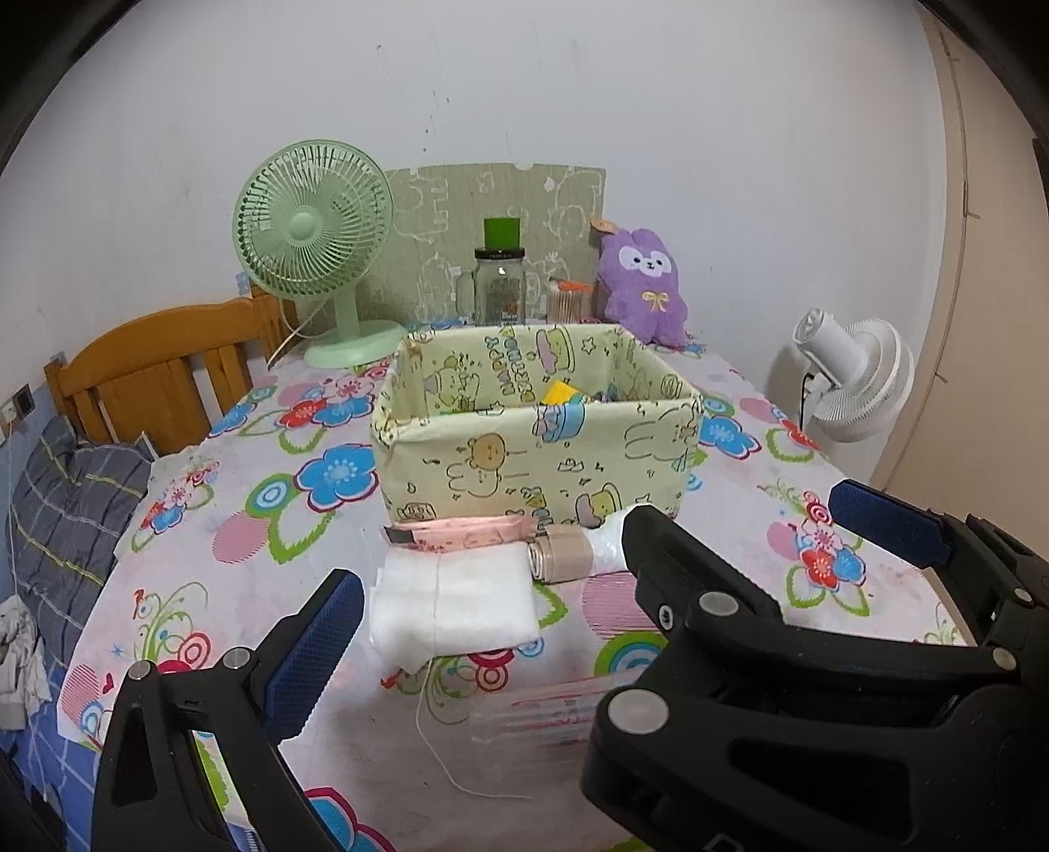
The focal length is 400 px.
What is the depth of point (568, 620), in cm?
21.6
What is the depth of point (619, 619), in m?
0.216
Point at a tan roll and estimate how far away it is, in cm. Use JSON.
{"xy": [558, 556], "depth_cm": 22.6}
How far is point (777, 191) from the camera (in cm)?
56.2
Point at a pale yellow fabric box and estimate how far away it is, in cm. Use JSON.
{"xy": [538, 459], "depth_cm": 22.4}
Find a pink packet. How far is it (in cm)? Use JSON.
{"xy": [458, 533], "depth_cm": 22.9}
